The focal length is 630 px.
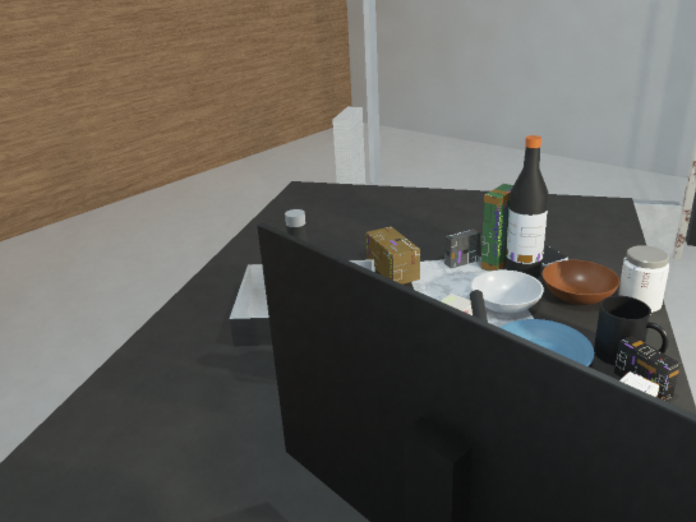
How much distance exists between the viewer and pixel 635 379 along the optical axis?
0.965 meters

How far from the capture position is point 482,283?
1.282 metres

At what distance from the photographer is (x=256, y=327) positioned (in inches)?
45.39

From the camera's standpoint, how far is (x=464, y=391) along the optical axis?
514 mm

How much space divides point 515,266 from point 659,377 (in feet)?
1.386

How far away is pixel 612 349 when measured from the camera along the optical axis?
1.052m

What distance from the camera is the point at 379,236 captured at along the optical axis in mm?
1391

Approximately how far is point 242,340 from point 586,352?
61.1 cm

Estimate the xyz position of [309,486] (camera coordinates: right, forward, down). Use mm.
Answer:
(-53, 863, 310)

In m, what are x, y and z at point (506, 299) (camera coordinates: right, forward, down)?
(0.319, 1.262, 0.077)

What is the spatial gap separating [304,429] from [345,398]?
0.121m

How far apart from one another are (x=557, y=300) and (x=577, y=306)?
0.137 ft

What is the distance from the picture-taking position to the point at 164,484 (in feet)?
2.889

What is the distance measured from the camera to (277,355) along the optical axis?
2.417 feet

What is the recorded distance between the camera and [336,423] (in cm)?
68.9

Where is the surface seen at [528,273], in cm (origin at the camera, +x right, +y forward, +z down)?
(38.2, 133.0, 2.7)
